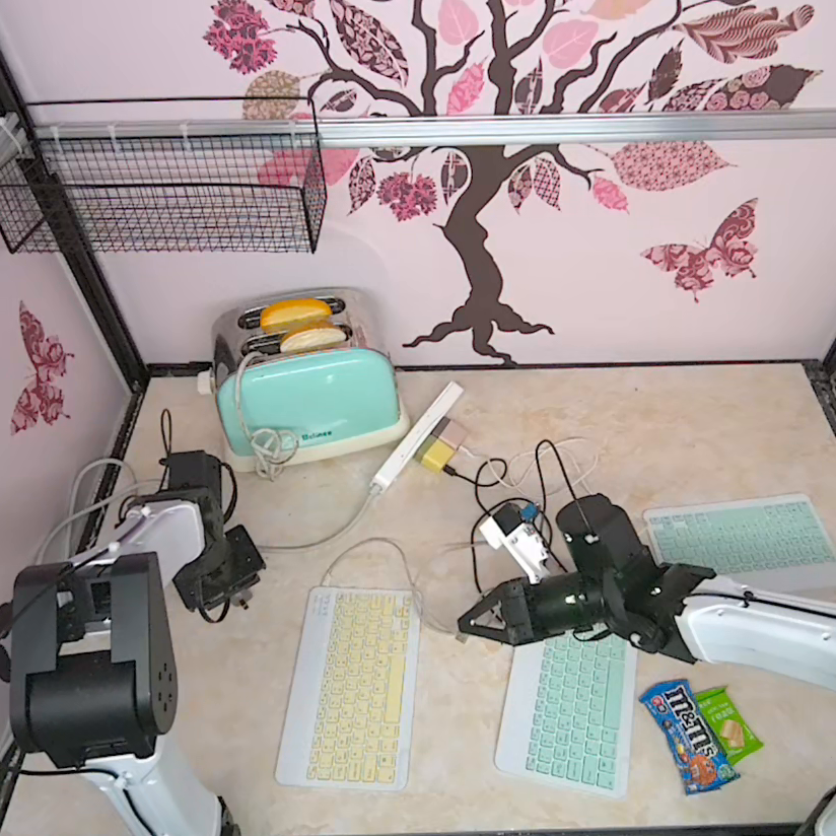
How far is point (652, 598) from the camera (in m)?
0.666
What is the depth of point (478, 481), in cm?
108.8
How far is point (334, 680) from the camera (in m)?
0.898
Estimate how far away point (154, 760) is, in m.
0.524
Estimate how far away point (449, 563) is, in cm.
99.9
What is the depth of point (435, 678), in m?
0.900
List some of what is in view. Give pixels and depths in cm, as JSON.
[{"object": "yellow wireless keyboard", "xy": [349, 716], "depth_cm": 87.0}]
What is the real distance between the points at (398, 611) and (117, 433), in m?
0.599
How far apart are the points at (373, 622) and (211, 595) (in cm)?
20.6
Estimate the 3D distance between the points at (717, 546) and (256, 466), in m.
0.650
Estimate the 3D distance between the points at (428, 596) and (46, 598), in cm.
53.7
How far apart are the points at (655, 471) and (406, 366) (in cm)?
44.7
